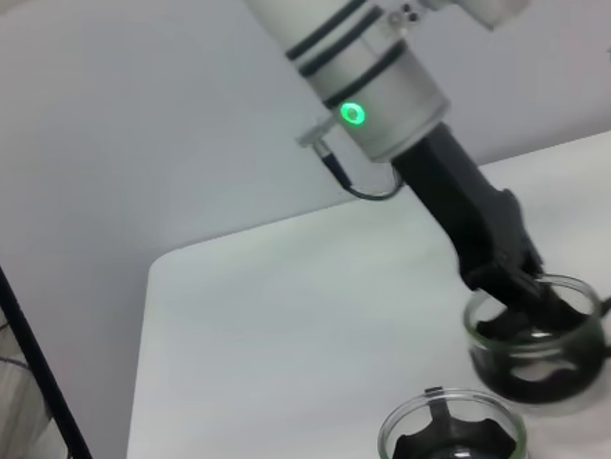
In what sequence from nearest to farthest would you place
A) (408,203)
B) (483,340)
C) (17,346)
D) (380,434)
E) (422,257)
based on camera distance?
(380,434)
(483,340)
(422,257)
(408,203)
(17,346)

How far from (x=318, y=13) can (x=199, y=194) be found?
0.374 m

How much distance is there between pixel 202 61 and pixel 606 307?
1.280 feet

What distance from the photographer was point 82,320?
2.760 ft

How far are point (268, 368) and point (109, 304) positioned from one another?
0.288 meters

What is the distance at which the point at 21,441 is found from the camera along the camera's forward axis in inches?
70.58

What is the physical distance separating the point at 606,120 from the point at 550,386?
389 mm

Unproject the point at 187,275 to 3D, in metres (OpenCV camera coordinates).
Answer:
(-0.106, 0.042, 0.749)

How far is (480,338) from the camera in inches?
19.85

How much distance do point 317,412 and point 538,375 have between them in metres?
0.143

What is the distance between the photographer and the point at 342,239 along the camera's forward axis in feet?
2.427

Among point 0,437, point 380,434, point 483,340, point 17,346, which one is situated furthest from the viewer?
point 17,346

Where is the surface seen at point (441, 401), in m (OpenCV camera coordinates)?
(0.074, 0.094, 0.463)

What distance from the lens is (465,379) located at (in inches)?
21.33

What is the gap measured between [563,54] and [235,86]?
0.298 meters

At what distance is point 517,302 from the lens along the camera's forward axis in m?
0.501

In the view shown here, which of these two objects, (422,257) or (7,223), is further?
(7,223)

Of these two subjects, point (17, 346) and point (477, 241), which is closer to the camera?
point (477, 241)

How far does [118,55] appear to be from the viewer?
0.721m

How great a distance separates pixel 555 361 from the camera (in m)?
0.487

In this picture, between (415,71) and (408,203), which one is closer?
(415,71)

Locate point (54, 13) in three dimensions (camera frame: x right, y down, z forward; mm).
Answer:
(-212, -183, 701)

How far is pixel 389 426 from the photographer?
452 millimetres
